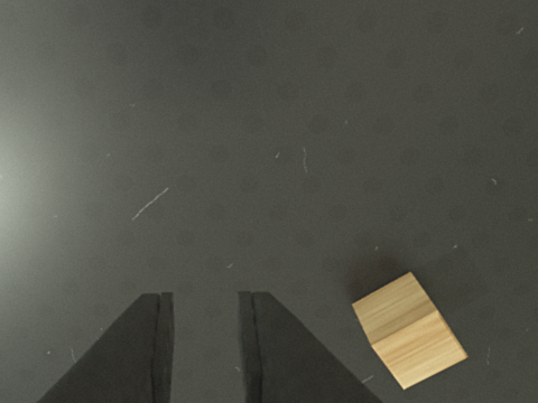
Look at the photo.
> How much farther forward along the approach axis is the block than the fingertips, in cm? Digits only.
11.1
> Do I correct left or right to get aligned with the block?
right
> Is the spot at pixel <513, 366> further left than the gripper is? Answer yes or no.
No
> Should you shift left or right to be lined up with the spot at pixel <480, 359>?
right
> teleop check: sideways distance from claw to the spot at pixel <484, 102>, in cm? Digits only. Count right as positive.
+12.4
